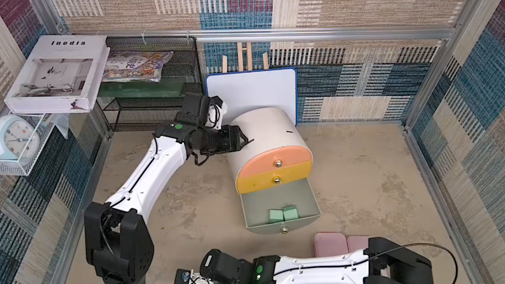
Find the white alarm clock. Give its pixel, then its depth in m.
(9, 136), 0.658 m
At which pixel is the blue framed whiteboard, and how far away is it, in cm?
(276, 89), 106.9 cm
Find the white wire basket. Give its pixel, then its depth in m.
(15, 142), 0.666 m
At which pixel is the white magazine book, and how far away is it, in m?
(61, 74), 0.764 m
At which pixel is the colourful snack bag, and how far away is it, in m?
(139, 66), 0.853 m
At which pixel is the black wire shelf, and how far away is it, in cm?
(147, 82), 83.1 cm
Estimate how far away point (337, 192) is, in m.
1.036
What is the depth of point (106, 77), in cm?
82.9
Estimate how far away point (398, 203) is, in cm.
101.3
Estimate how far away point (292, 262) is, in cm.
57.4
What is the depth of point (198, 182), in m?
1.071
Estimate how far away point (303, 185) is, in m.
0.946
